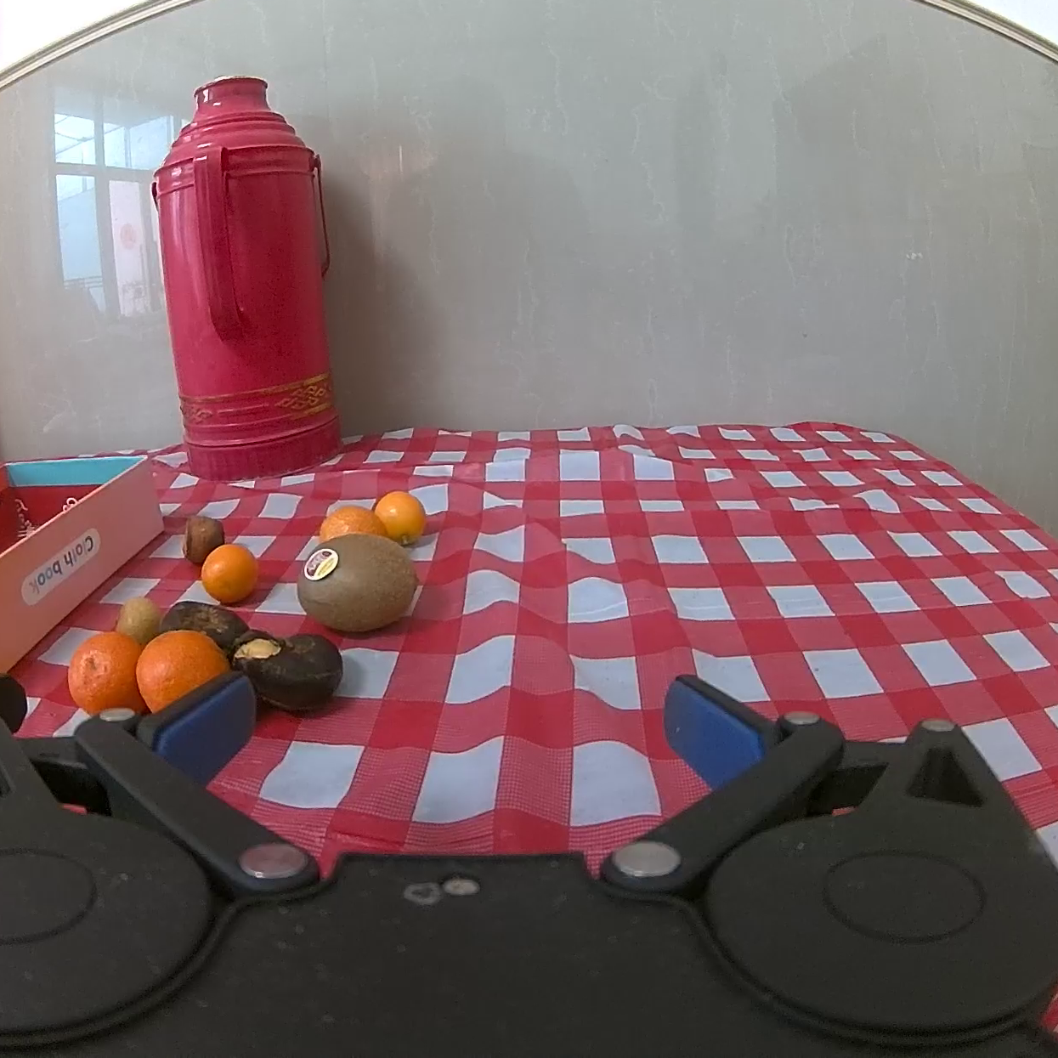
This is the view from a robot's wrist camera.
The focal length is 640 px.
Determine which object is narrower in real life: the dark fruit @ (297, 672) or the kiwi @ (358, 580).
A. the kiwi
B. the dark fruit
B.
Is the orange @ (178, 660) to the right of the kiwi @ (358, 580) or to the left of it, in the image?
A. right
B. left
B.
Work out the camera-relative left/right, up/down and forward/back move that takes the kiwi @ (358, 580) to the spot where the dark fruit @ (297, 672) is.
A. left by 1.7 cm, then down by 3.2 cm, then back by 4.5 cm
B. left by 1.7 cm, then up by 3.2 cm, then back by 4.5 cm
A.
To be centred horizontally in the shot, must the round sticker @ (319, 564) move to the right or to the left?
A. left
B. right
B.
